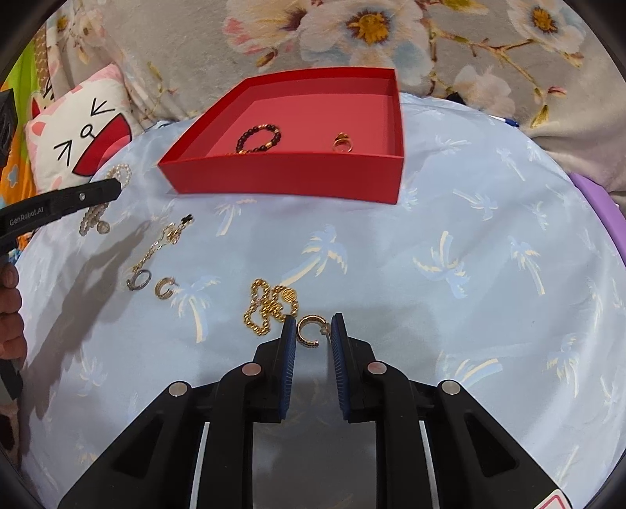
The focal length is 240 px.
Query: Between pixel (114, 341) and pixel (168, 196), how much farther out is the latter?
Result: The distance from the camera to pixel (168, 196) minus the distance to pixel (114, 341) comes out to 11.1 cm.
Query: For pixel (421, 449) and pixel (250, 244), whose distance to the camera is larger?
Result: Between pixel (250, 244) and pixel (421, 449), the one that lies farther from the camera is pixel (250, 244).
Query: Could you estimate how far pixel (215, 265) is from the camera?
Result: The camera is separated from pixel (215, 265) by 16.8 cm.
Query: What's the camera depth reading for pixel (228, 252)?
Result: From the lens, pixel (228, 252) is about 17.4 cm away.
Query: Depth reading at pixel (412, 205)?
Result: Pixel (412, 205) has a depth from the camera of 18.8 cm.
